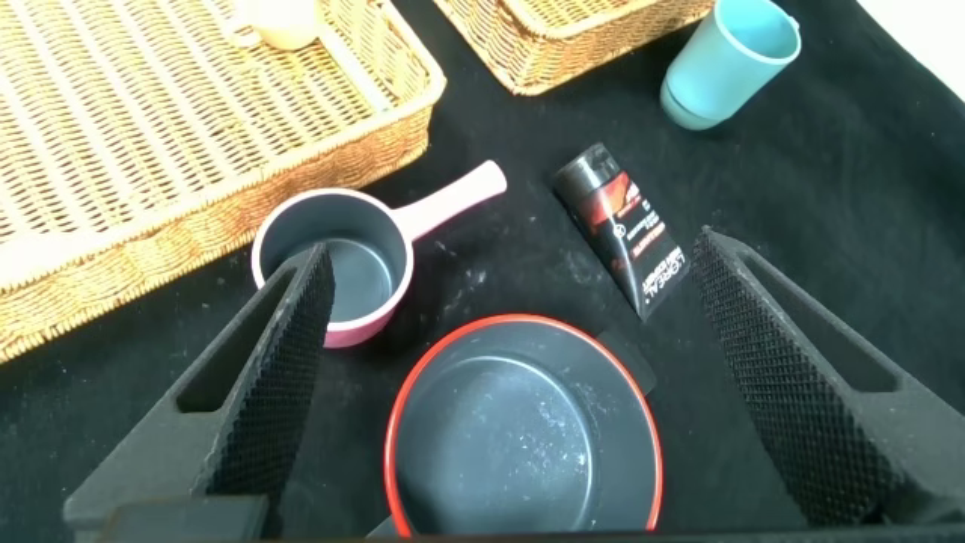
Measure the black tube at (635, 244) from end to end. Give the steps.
Real size ≈ 12.7 cm
Opposite edges: (576, 159), (668, 293)
Apparent size = √((668 − 576)² + (293 − 159)²) = 163 px
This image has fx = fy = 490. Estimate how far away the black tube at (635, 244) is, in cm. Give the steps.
Distance = focal length × real size / apparent size = 490 × 12.7 / 163 = 38.2 cm
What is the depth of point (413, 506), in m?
0.279
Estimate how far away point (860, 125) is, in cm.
53.1
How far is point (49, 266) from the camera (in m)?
0.223
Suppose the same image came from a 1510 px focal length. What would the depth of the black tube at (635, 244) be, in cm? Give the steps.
Distance = focal length × real size / apparent size = 1510 × 12.7 / 163 = 117.7 cm
